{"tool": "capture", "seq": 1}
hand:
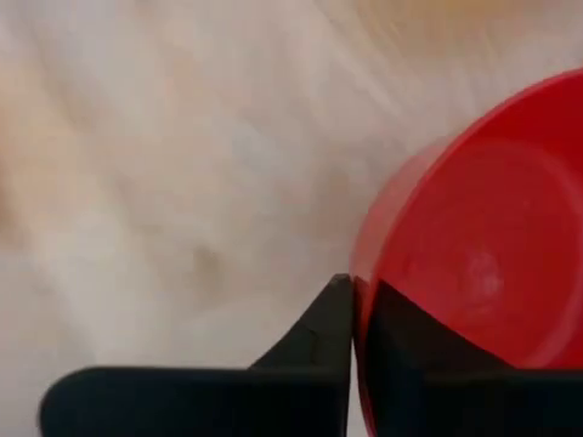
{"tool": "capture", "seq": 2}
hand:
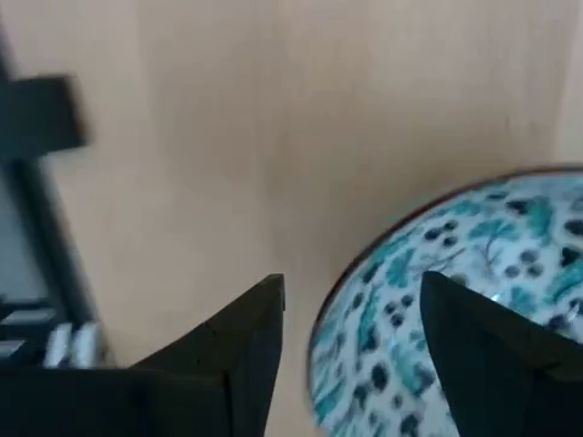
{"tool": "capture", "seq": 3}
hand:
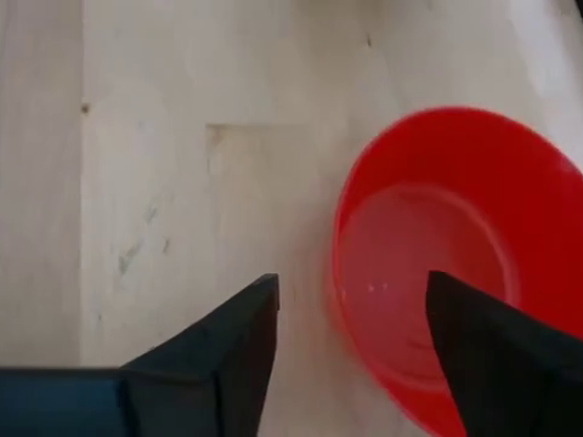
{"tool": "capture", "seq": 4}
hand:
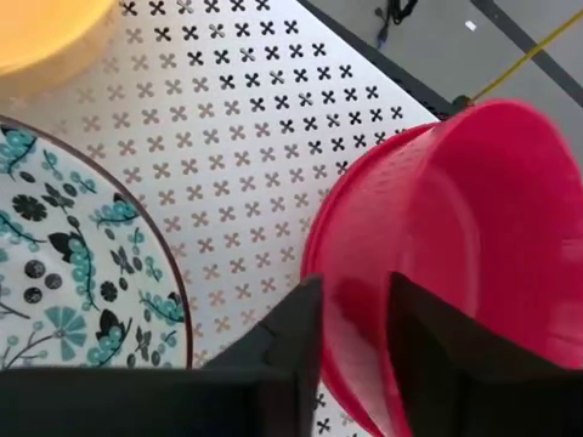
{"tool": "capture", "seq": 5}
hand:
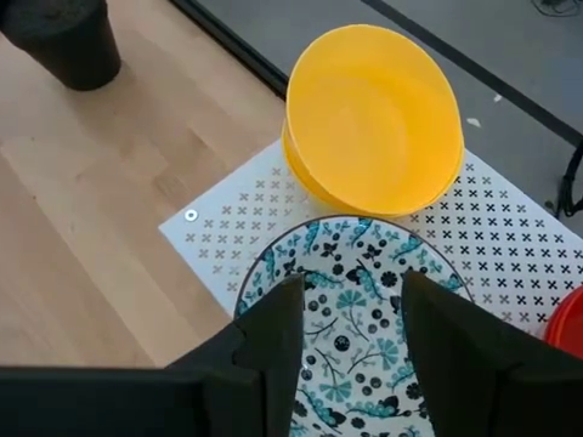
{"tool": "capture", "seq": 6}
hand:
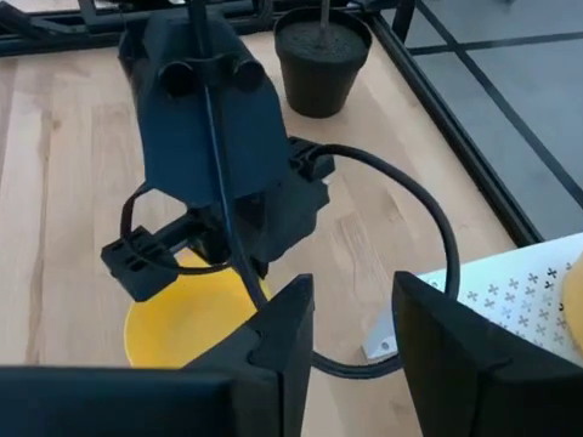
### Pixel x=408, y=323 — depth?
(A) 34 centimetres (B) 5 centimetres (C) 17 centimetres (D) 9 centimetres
(D)

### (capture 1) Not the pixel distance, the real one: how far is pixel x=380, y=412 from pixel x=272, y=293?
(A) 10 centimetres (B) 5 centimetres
(A)

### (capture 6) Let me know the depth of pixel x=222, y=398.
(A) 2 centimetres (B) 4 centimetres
(B)

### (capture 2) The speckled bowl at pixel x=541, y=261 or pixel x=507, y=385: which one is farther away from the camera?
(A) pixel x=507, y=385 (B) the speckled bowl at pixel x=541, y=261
(B)

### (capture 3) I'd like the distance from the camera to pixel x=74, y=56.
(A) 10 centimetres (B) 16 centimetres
(B)

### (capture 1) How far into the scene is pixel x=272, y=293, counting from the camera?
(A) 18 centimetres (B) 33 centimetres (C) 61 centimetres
(A)

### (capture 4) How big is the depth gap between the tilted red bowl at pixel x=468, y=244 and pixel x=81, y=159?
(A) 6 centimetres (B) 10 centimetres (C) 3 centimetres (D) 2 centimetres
(A)

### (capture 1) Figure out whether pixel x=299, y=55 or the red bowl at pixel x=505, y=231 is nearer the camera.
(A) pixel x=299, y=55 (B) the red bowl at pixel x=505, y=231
(B)

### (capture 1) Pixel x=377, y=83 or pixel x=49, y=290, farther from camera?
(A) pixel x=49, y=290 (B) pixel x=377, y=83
(A)

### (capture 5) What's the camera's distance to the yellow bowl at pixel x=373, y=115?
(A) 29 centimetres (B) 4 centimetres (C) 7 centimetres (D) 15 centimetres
(A)

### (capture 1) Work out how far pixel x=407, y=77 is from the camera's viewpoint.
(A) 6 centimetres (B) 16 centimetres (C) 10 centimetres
(B)

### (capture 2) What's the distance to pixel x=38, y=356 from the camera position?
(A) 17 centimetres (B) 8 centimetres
(A)

